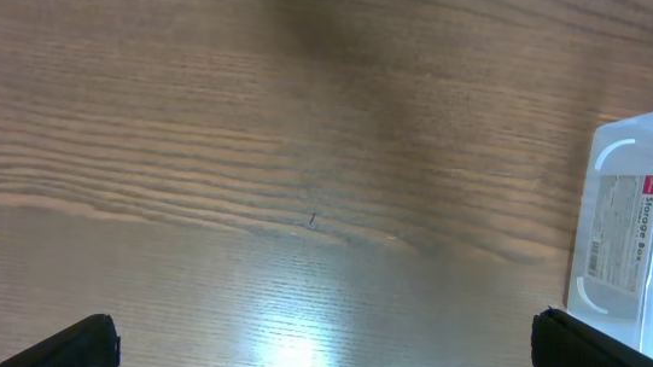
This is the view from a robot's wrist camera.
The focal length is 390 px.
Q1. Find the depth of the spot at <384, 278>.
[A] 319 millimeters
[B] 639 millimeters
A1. [A]

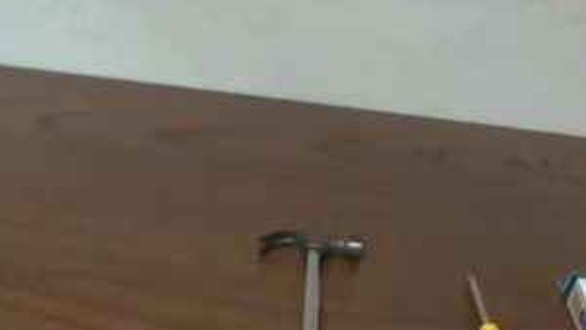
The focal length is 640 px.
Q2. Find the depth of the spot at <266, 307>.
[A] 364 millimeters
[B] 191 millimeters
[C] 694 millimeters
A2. [A]

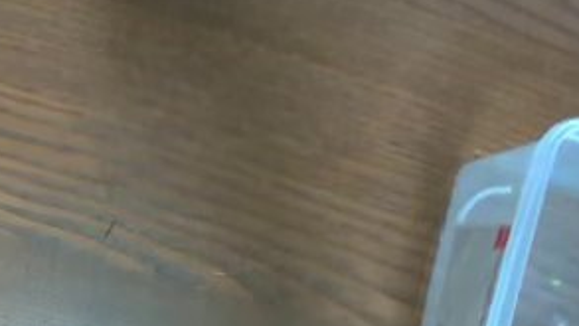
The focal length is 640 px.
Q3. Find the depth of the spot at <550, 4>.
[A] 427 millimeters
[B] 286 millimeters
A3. [A]

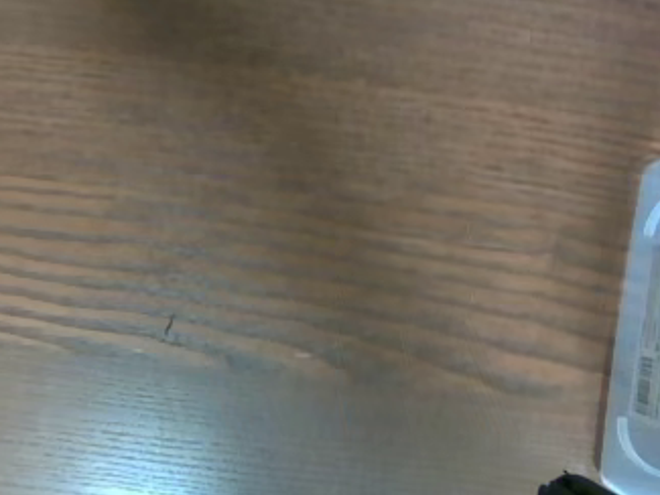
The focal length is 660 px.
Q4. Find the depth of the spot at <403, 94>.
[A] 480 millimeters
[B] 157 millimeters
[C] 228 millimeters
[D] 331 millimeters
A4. [D]

